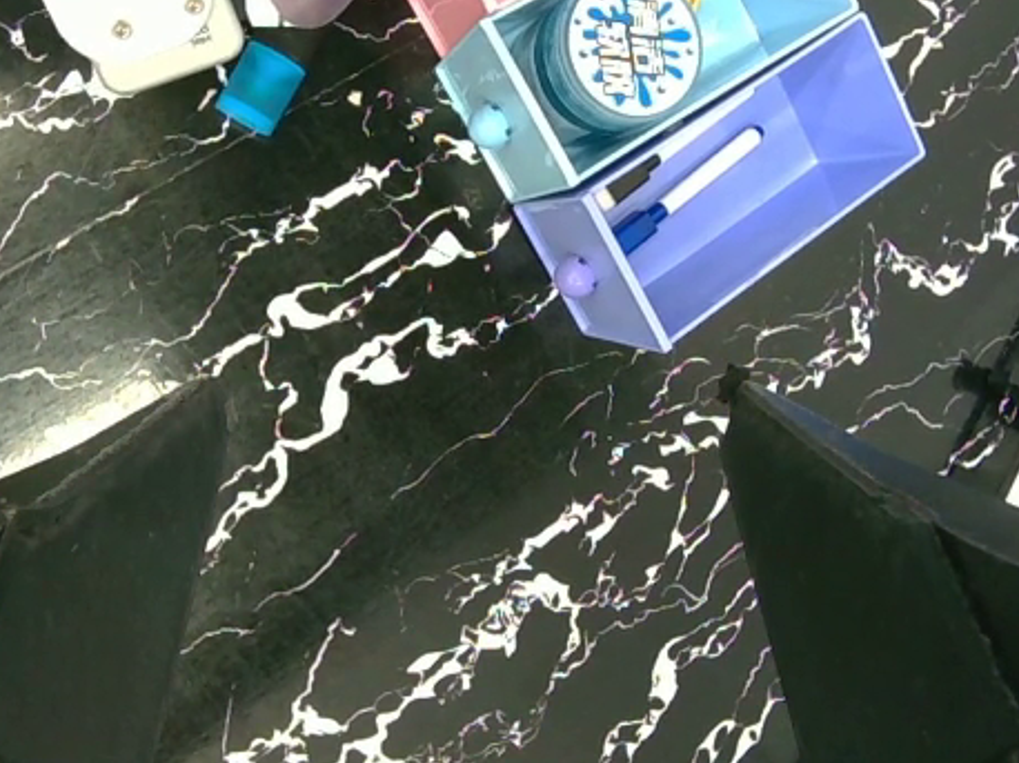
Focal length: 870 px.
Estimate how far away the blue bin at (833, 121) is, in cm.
40.5
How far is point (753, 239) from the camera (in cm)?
41.6
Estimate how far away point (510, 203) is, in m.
0.417
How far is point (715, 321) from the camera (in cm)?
45.1
